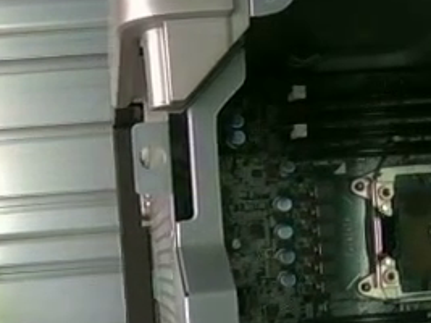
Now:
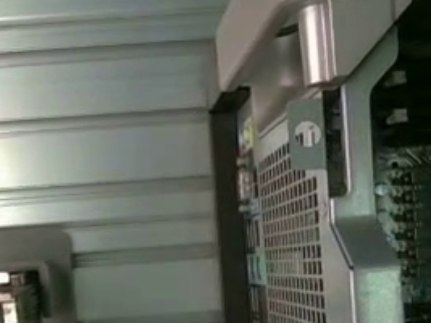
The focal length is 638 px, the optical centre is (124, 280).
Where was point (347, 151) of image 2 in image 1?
[194, 174]
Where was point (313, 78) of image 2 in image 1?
[156, 101]
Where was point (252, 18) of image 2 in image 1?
[113, 39]
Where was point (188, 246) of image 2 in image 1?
[96, 260]
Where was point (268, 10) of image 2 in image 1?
[117, 33]
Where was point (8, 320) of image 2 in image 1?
out of view
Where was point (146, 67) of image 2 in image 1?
[53, 81]
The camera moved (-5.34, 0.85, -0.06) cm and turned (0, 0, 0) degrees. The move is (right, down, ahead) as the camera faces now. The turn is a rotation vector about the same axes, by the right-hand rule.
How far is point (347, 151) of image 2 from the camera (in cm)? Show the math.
In image 1: (194, 174)
Lens distortion: small
Without the rotation = (194, 174) rotated by (0, 0, 0) degrees = (194, 174)
Shift in x = 194 - 347 = -153 px
Pixels from centre = 194 - 124 = 70 px
Depth = (focal length * move right - pixels from centre * move ahead) / shift = (638 * (-5.34) - 70 * (-0.06)) / (-153) = (-3406.92 - (-4.2)) / (-153) = -3402.72 / (-153) = 22.2 cm
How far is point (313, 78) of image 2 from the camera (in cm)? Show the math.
In image 1: (156, 101)
Lens distortion: small
Without the rotation = (156, 101) rotated by (0, 0, 0) degrees = (156, 101)
Shift in x = 156 - 313 = -157 px
Pixels from centre = 156 - 124 = 32 px
Depth = (focal length * move right - pixels from centre * move ahead) / shift = (638 * (-5.34) - 32 * (-0.06)) / (-157) = (-3406.92 - (-1.92)) / (-157) = -3405 / (-157) = 21.7 cm
